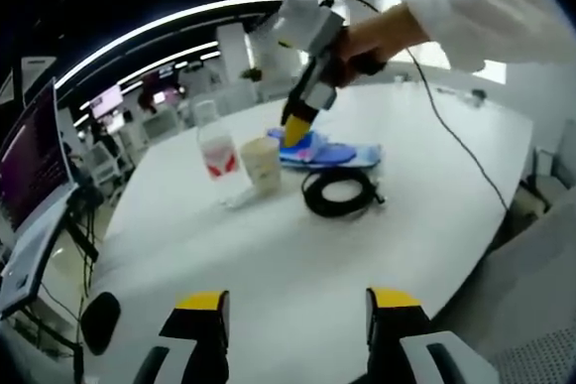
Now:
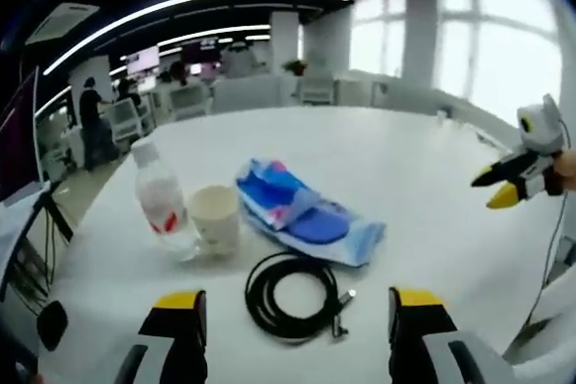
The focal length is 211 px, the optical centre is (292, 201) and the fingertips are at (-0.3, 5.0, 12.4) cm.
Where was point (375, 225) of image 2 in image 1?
[374, 146]
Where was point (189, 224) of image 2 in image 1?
[241, 170]
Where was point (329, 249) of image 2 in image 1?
[349, 163]
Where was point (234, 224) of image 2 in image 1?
[277, 162]
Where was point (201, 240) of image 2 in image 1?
[251, 183]
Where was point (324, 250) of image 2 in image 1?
[346, 164]
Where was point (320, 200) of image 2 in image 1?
[327, 144]
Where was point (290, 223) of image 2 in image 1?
[315, 157]
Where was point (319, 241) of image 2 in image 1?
[340, 161]
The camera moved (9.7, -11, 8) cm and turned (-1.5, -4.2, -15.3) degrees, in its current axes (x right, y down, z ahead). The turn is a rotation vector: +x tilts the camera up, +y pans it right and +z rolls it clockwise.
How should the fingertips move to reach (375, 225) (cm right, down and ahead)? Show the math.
Same point in image 1: (374, 146)
Lens distortion: too large to triangulate
Depth by eye ≈ 30.9 cm
Right of the camera ≈ 12.9 cm
Down from the camera ≈ 3.7 cm
Offset = (right, down, depth) − fingertips = (12.9, 3.7, 30.9) − (-0.3, 5.0, 12.4) = (13.2, -1.3, 18.5) cm
Would the fingertips close on that exact spot? no
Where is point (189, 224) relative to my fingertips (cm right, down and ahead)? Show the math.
Same point in image 1: (241, 170)
Lens distortion: too large to triangulate
Depth by eye ≈ 25.5 cm
Right of the camera ≈ -13.6 cm
Down from the camera ≈ 3.0 cm
Offset = (right, down, depth) − fingertips = (-13.6, 3.0, 25.5) − (-0.3, 5.0, 12.4) = (-13.3, -2.0, 13.1) cm
Would the fingertips close on that exact spot? no
